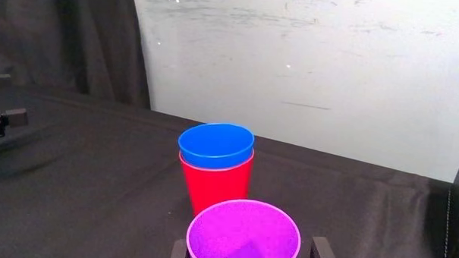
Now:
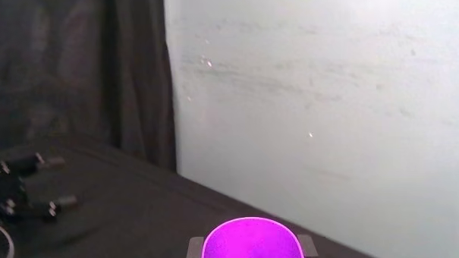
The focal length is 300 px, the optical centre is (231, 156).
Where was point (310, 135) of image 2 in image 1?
[288, 66]
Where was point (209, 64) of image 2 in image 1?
[177, 0]
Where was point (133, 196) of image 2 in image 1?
[100, 129]
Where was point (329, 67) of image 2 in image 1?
out of view
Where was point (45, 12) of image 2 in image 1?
out of view
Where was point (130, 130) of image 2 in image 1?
[98, 81]
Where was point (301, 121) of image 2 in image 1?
[278, 52]
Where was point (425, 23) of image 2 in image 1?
out of view
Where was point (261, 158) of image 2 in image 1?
[239, 99]
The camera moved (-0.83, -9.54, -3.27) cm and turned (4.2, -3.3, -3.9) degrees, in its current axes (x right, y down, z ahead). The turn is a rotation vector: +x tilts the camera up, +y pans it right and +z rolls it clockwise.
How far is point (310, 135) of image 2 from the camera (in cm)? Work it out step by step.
In image 1: (288, 66)
Lens distortion: small
Corrected for the turn = (288, 66) rotated by (-4.2, 3.3, 3.9) degrees = (310, 93)
Parallax in y = 93 − 135 = -42 px
Pixels from centre = 93 − 156 = -63 px
Depth = (focal length × move down − pixels from centre × move ahead) ÷ parallax = (300 × (-9.54) − (-63) × (-3.27)) ÷ (-42) = (-2862 − 206.01) ÷ (-42) = -3068.01 ÷ (-42) = 73.0 cm
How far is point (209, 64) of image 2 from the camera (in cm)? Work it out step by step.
In image 1: (177, 0)
Lens distortion: small
Corrected for the turn = (177, 0) rotated by (-4.2, 3.3, 3.9) degrees = (206, 25)
Parallax in y = 25 − 64 = -39 px
Pixels from centre = 25 − 156 = -131 px
Depth = (focal length × move down − pixels from centre × move ahead) ÷ parallax = (300 × (-9.54) − (-131) × (-3.27)) ÷ (-39) = (-2862 − 428.37) ÷ (-39) = -3290.37 ÷ (-39) = 84.4 cm
